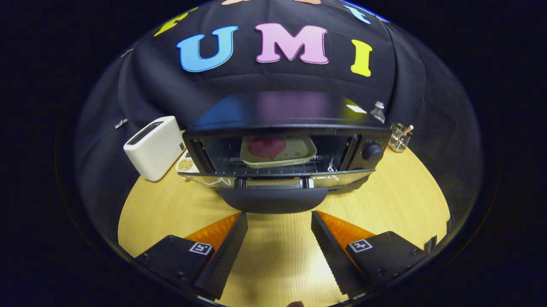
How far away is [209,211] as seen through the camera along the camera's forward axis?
24.4 centimetres

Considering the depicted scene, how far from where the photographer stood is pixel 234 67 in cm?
54.0

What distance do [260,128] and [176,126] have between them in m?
0.42

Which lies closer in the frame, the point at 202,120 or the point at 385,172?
the point at 202,120

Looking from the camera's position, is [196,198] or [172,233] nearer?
[172,233]

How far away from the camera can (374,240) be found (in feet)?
0.20

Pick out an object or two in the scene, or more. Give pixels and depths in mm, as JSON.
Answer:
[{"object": "desk", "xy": [393, 200], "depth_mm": 227}]

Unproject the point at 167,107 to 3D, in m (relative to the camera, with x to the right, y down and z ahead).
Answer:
(-0.684, -0.368, 0.610)

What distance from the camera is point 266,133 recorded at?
15.7cm

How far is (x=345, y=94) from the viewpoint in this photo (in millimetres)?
683

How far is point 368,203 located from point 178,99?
996mm

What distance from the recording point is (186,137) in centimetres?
15.9

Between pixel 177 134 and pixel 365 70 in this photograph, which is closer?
pixel 177 134

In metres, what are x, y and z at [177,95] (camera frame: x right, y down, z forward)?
(-0.578, -0.428, 0.578)

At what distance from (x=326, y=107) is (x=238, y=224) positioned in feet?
0.77

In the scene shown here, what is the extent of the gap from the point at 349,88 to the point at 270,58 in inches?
19.27

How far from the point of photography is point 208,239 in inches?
3.25

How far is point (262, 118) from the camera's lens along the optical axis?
175 mm
